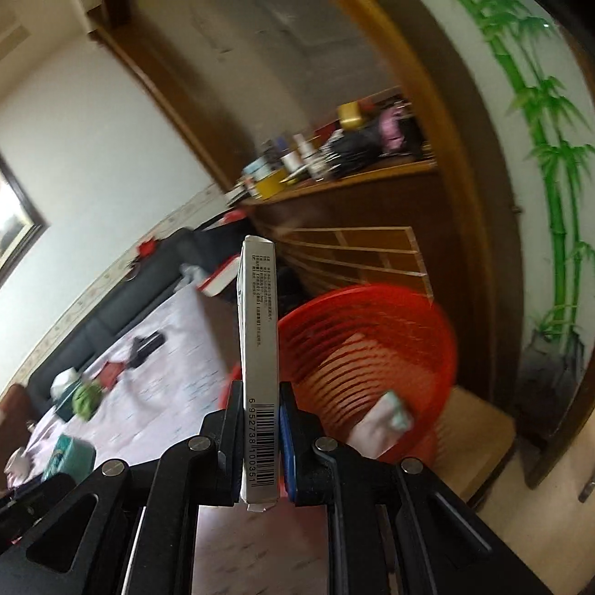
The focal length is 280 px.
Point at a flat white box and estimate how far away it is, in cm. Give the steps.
Position in the image: (258, 347)
Endpoints: (242, 373), (279, 373)
Size in the image = 279 - 242 = 37 px
Real size ≈ 1.5 cm
Depth = focal length * real size / size in the image = 280 * 1.5 / 37 = 11.4 cm
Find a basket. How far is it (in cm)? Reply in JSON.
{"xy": [371, 338], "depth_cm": 30.0}
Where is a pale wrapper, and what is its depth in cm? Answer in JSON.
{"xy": [384, 418], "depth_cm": 28.9}
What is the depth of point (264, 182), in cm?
74.5
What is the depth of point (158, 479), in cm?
6.1
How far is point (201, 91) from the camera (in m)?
1.10
